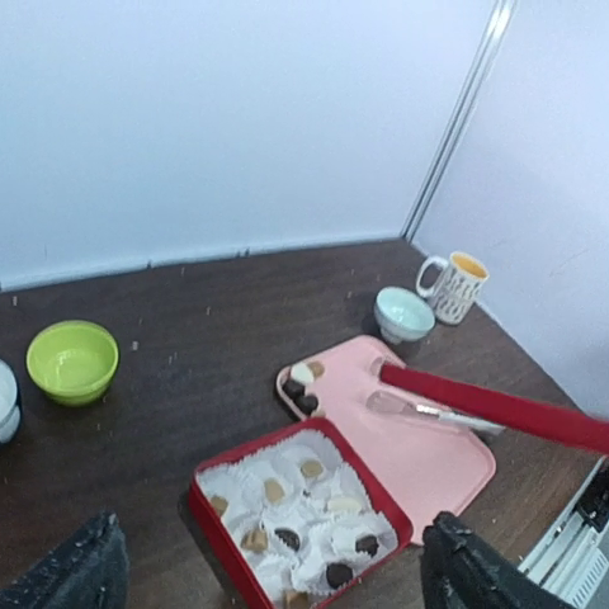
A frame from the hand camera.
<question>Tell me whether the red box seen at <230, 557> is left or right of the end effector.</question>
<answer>left</answer>
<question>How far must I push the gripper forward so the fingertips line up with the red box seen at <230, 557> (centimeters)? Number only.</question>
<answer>17.4</answer>
